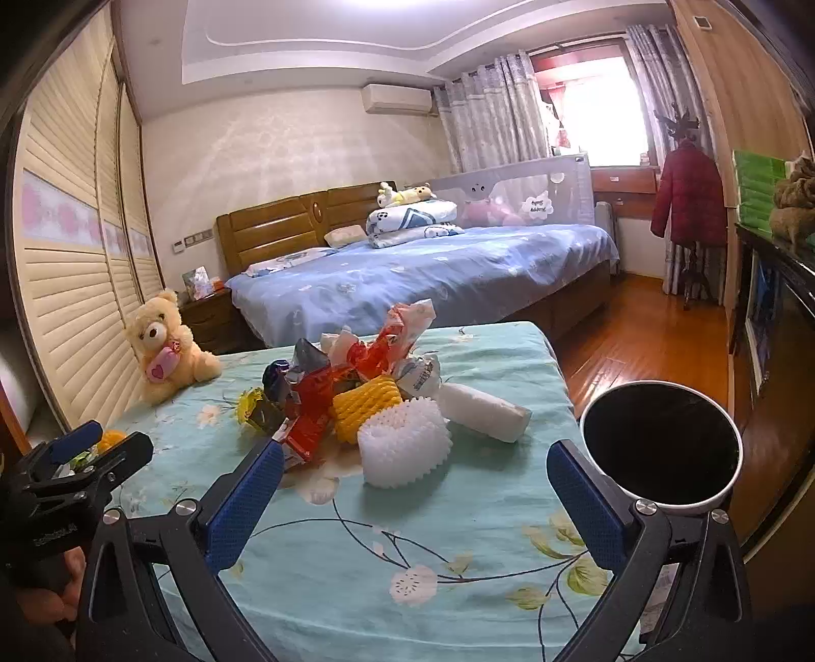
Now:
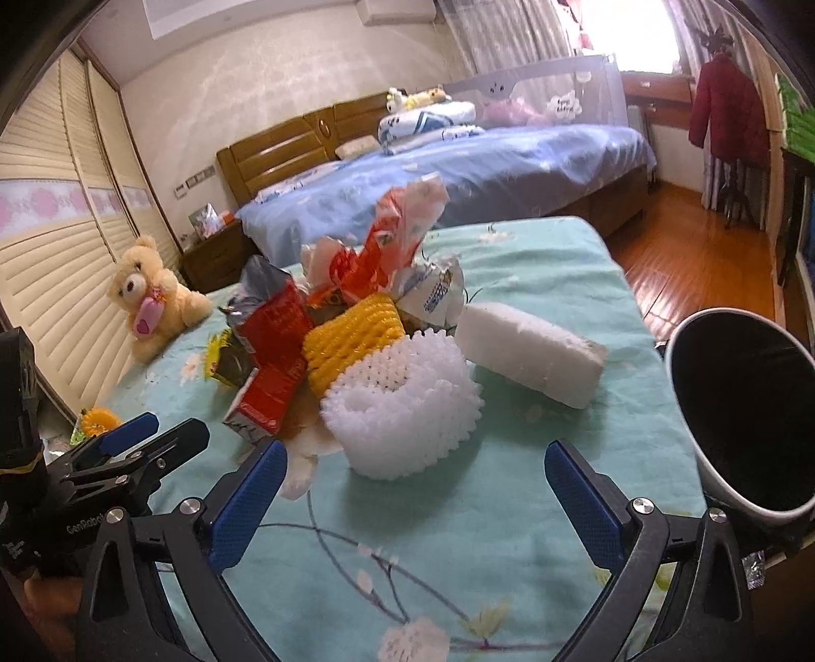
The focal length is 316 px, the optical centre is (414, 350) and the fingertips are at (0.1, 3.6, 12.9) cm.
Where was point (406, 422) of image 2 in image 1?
[409, 447]
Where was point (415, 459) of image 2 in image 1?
[411, 473]
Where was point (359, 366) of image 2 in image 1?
[375, 417]
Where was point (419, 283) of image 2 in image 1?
[411, 370]
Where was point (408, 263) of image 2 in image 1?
[404, 356]
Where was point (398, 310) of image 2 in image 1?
[398, 387]
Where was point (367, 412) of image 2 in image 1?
[387, 437]
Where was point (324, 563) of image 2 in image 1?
[348, 540]
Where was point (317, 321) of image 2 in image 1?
[339, 389]
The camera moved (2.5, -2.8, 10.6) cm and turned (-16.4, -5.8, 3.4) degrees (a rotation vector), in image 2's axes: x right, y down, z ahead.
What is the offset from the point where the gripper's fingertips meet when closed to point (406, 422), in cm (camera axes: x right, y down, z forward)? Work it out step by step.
Match in image 1: (409, 447)
Lens distortion: small
Corrected for the turn = (409, 447) rotated by (16.4, 5.8, -3.4) degrees = (444, 353)
Shift in y = 353 - 422 = -69 px
Pixels from centre = 353 - 350 = 3 px
Depth = (focal length * move down - pixels from centre * move ahead) / shift = (316 * (-2.8) - 3 * 10.6) / (-69) = (-884.8 - 31.8) / (-69) = -916.6 / (-69) = 13.3 cm
Right of the camera = (x - centre x) * depth / focal length = (406 - 414) * 13.3 / 316 = -0.3 cm
Down from the camera = (y - centre y) * depth / focal length = (422 - 350) * 13.3 / 316 = 3.0 cm
Offset = (right, down, depth) - fingertips = (-0.3, 3.0, 13.3) - (0.1, 3.6, 12.9) = (-0.4, -0.6, 0.4) cm
Is that point where the fingertips would close? maybe
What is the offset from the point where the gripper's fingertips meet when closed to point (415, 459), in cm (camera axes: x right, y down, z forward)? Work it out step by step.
Match in image 1: (411, 473)
Lens distortion: small
Corrected for the turn = (411, 473) rotated by (16.4, 5.8, -3.4) degrees = (447, 376)
Shift in y = 376 - 459 = -83 px
Pixels from centre = 376 - 350 = 26 px
Depth = (focal length * move down - pixels from centre * move ahead) / shift = (316 * (-2.8) - 26 * 10.6) / (-83) = (-884.8 - 275.6) / (-83) = -1160.4 / (-83) = 14.0 cm
Right of the camera ≈ 0.1 cm
Down from the camera ≈ 5.0 cm
Offset = (right, down, depth) - fingertips = (0.1, 5.0, 14.0) - (0.1, 3.6, 12.9) = (0.0, 1.4, 1.1) cm
Is that point where the fingertips would close? maybe
